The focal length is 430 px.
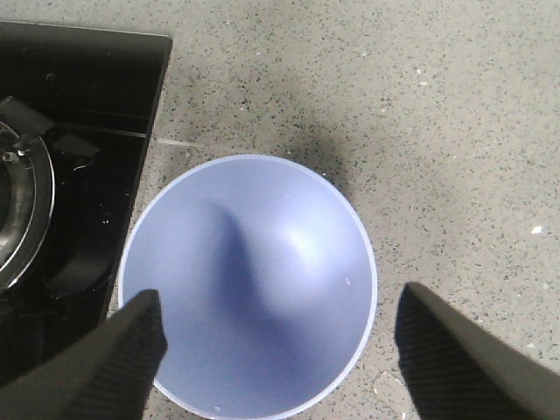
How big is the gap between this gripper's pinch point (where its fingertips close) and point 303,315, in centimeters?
17.8

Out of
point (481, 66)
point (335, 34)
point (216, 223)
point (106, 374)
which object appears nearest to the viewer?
point (106, 374)

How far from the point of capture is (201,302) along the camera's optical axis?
0.291 m

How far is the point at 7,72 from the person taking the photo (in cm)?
37.5

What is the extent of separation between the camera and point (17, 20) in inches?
15.45

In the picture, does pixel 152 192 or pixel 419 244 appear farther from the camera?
pixel 152 192

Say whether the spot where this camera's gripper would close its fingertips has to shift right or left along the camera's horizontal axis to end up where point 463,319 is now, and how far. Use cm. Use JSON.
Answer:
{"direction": "right", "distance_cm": 3.8}

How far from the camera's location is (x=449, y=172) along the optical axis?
31.2 centimetres

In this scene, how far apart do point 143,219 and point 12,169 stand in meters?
0.159

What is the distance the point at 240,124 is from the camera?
1.119 ft

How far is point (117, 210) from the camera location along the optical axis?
1.100 feet

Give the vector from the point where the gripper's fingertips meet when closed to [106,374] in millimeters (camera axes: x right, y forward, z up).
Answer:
(-34, -36, -1)

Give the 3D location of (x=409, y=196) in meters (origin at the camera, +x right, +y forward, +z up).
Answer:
(0.091, 0.312, 0.003)

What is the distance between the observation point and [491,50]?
327 mm

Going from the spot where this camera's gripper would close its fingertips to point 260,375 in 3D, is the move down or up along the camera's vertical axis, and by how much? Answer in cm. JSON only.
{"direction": "down", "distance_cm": 7.0}

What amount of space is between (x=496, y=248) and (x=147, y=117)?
0.921 feet

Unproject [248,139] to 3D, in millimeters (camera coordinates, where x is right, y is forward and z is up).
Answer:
(-27, 337, 48)

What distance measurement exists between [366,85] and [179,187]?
16.8cm

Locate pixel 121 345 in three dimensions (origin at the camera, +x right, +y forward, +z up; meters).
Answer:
(-0.033, 0.088, -0.029)

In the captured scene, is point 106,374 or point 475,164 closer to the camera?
point 106,374

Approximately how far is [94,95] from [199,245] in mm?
165

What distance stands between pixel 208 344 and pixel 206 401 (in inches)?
1.64

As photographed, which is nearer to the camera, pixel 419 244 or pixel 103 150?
pixel 419 244

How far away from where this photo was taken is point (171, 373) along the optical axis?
0.786 feet

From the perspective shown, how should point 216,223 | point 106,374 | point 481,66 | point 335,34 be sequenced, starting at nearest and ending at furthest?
point 106,374
point 216,223
point 481,66
point 335,34

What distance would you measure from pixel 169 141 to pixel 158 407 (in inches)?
7.80

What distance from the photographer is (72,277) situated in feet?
1.080
